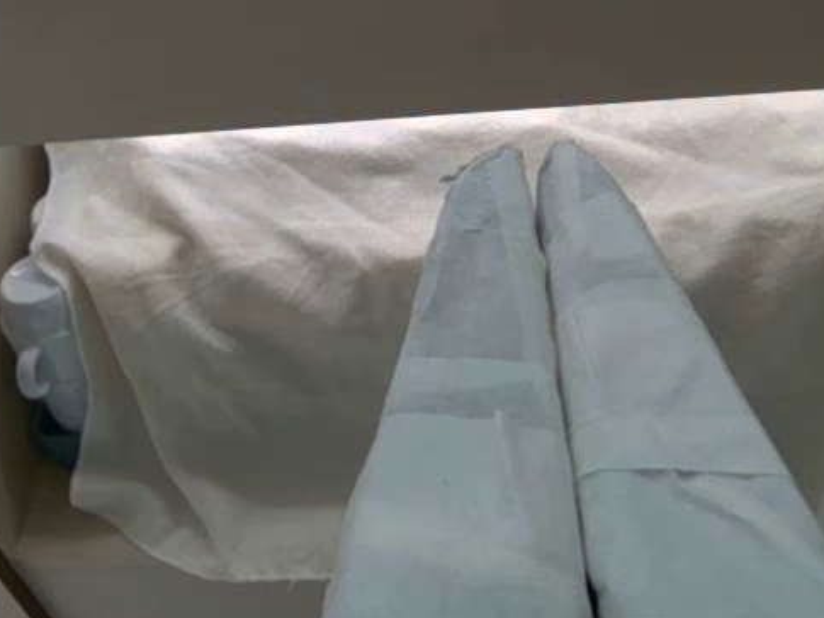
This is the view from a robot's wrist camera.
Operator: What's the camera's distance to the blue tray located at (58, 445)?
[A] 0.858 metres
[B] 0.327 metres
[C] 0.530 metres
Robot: A
